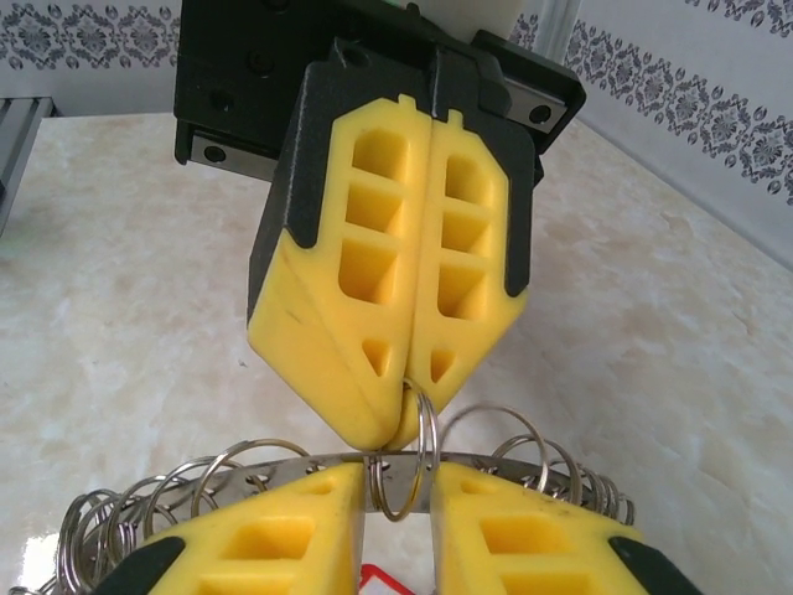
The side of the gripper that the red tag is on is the left.
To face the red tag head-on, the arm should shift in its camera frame down.
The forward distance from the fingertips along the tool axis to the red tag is 0.092 m.
